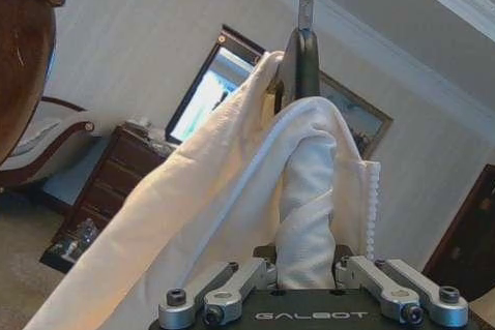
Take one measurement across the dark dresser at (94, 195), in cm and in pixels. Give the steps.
Actual span: about 94.0 cm
Opposite edges: (41, 256), (146, 137)
Span in pixels = sqrt((146 - 41)^2 + (256 - 137)^2) = 159 px
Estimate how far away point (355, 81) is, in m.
3.383
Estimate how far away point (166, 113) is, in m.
3.181
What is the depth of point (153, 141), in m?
2.784
